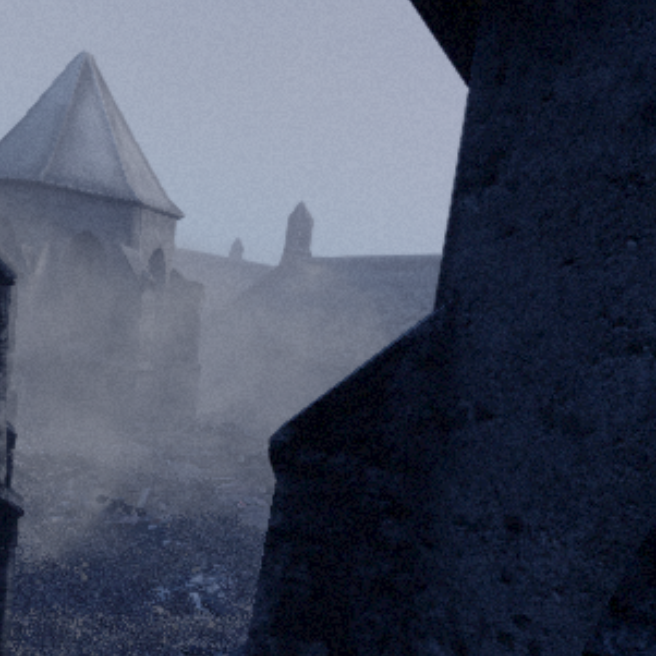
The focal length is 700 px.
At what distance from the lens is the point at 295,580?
15.1 feet

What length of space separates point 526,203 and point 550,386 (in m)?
1.10

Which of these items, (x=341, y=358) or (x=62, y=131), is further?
(x=341, y=358)

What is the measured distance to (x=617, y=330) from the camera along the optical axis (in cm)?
329

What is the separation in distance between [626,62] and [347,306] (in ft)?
117

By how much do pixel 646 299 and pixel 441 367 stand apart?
1649 millimetres

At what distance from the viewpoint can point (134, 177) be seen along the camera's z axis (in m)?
25.8

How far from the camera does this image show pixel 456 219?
188 inches

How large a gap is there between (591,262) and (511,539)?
5.10 feet

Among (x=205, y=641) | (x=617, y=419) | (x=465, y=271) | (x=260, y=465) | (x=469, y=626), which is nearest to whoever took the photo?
(x=617, y=419)

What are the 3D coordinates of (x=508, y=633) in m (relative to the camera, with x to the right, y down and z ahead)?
(1.03, 1.73, 3.61)

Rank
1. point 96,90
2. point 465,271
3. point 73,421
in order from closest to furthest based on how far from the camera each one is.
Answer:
point 465,271 < point 73,421 < point 96,90

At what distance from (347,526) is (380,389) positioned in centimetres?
96

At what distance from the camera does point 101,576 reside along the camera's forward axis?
1193cm

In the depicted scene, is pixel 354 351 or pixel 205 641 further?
pixel 354 351

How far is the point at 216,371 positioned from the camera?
5041 cm

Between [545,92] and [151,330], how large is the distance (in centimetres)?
2164

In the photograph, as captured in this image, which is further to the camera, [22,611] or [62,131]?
[62,131]

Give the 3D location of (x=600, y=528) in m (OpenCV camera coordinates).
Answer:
(1.33, 0.97, 3.15)

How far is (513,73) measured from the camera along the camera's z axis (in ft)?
14.5

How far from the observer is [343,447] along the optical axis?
15.1 feet

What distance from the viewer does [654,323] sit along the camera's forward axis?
3.10 meters

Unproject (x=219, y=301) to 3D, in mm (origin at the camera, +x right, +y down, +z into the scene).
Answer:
(-9400, -1641, 66161)
